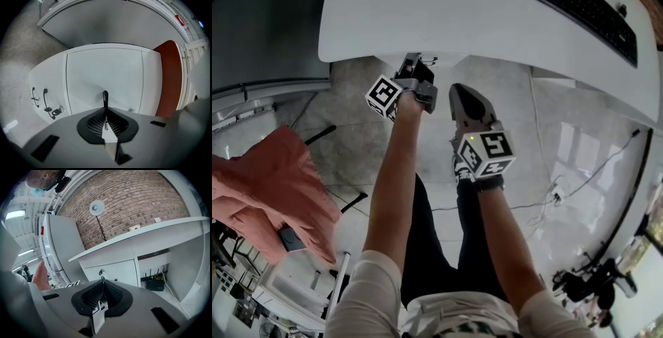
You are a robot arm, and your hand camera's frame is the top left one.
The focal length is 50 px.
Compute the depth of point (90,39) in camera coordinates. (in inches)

Roughly 17.4 in from the viewpoint.

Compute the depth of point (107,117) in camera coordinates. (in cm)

Roughly 9.7 cm.

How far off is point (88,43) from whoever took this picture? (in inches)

Somewhere near 20.9 in.

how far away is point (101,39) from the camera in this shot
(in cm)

Roughly 46.6 cm from the viewpoint.

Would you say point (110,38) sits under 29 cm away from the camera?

Nope.

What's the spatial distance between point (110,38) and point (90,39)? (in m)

Around 0.231 m.

